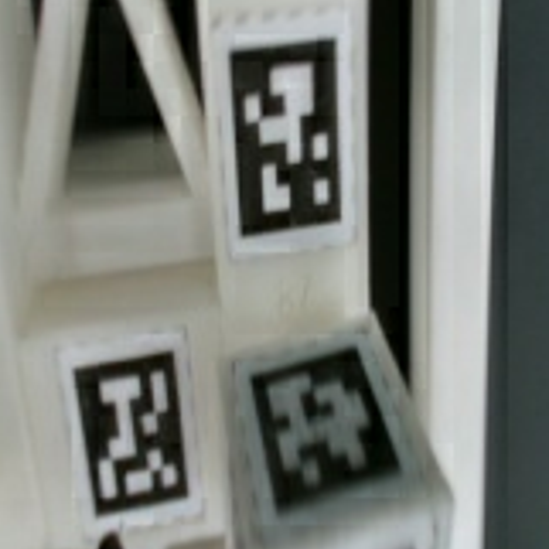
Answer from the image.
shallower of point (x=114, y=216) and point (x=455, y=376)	Point (x=114, y=216)
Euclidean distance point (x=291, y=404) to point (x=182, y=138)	0.040m
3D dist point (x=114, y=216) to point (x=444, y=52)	0.105m
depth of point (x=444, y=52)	0.166m
